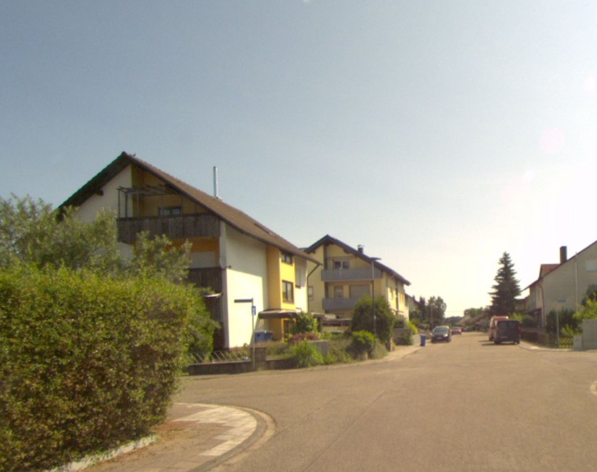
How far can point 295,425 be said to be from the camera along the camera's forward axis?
9.15 metres

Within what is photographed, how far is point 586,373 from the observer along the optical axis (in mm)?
13660

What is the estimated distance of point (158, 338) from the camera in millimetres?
7323

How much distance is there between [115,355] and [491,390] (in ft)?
28.7

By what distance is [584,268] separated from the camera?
47059 mm

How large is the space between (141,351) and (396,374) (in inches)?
459

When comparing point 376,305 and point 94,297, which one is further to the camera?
point 376,305

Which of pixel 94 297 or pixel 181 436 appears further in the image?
pixel 181 436

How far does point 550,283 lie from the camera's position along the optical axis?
157 feet

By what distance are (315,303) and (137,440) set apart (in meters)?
43.6

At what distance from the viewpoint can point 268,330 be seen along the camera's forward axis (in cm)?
3111

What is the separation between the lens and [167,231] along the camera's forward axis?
93.7 ft

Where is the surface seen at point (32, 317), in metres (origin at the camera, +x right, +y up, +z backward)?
(-2.50, -0.87, -5.73)

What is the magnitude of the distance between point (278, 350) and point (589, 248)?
1464 inches

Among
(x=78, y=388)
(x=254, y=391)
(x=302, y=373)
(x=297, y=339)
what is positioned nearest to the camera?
(x=78, y=388)

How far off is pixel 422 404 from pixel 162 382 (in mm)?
5350

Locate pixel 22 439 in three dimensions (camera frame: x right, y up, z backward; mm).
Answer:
(-2632, -2062, -5557)

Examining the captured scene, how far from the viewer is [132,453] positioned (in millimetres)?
7126

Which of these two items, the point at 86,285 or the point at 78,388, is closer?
the point at 78,388

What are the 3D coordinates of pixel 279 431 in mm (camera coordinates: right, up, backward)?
(-300, -3416, -8712)

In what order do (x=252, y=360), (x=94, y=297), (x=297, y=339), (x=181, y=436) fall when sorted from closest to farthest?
(x=94, y=297) < (x=181, y=436) < (x=252, y=360) < (x=297, y=339)

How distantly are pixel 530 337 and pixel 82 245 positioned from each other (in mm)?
37682

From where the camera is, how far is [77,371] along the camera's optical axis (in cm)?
616
